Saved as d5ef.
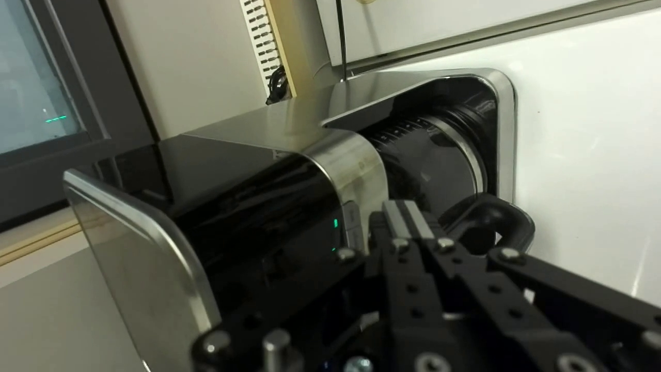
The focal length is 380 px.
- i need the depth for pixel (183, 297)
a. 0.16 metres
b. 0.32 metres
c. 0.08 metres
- a
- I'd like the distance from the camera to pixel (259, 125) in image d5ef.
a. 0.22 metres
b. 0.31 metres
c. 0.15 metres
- b
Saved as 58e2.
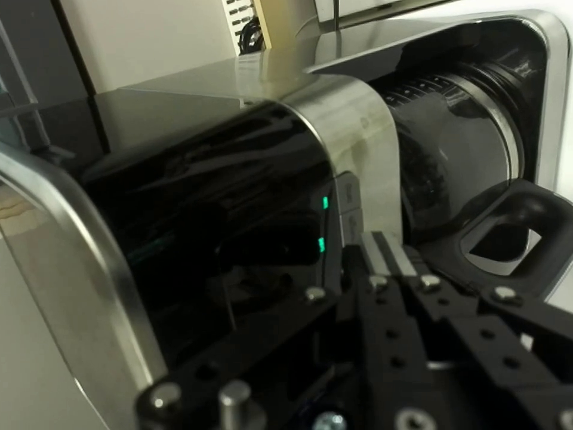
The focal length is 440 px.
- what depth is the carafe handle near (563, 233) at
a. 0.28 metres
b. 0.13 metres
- a
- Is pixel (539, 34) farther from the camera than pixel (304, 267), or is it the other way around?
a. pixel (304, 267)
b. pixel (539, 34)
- b
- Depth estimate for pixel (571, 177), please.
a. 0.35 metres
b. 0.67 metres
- a
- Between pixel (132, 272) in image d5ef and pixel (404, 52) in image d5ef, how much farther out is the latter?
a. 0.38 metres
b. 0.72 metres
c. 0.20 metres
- a
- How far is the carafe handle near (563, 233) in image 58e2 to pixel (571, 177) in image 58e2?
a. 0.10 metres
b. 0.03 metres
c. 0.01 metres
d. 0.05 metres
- a
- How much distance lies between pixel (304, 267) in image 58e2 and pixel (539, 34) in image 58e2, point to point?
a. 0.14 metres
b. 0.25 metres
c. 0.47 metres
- b
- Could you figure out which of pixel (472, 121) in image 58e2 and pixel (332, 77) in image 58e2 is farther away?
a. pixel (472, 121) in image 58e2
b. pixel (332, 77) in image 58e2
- a
